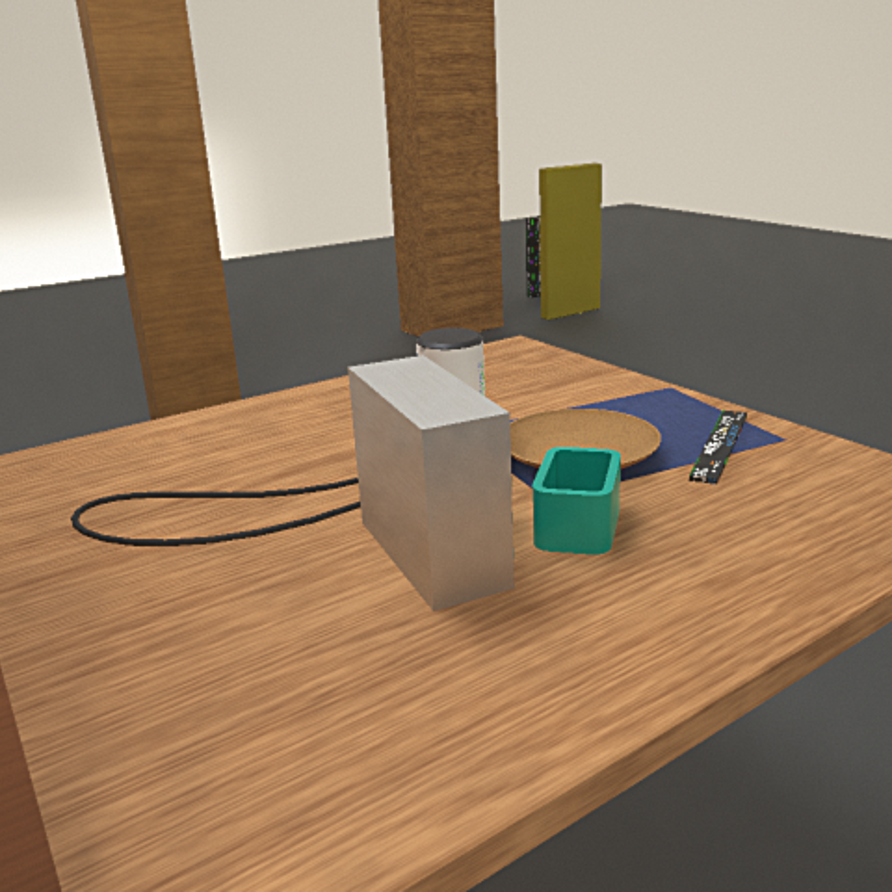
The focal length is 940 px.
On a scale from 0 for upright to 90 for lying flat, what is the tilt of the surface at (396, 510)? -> Approximately 0 deg.
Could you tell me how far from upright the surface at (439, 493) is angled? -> Approximately 0 deg.
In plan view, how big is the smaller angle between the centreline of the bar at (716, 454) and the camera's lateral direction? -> Approximately 65 deg.
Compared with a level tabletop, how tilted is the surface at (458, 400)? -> Approximately 0 deg.
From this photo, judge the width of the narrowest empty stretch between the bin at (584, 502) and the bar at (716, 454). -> Approximately 9 cm.
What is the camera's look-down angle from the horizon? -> Approximately 22 deg.
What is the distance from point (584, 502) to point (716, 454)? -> Approximately 24 cm.
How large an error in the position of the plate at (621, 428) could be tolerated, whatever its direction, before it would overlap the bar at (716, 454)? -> Approximately 4 cm.
